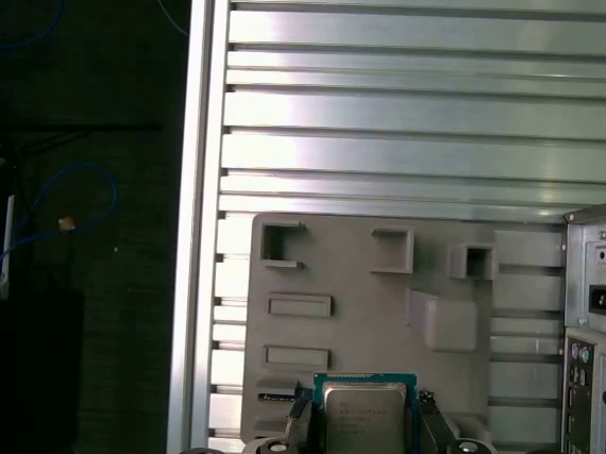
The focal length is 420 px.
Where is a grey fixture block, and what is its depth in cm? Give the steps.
Pixel: (444, 322)
Edge pixels: (441, 298), (441, 351)
Size in the image = 351 - 298 = 53 px
Real size ≈ 3.0 cm
Distance = focal length × real size / size in the image = 420 × 3.0 / 53 = 23.8 cm
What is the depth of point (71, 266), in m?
1.250
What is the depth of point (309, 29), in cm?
39.2
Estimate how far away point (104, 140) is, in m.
1.269
